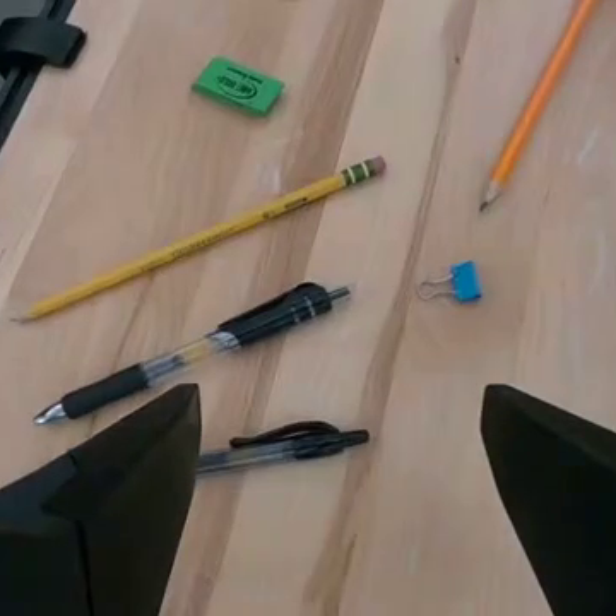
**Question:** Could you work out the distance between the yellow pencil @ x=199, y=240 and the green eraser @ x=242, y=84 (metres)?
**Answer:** 0.088m

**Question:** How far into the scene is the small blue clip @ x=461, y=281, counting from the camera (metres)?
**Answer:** 0.230m

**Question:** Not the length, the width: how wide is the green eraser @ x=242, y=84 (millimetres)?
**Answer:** 23mm

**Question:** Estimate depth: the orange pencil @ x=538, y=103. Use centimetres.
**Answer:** 25.1cm

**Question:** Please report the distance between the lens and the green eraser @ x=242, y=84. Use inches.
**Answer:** 11.0in

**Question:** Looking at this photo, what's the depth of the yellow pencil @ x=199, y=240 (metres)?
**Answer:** 0.255m

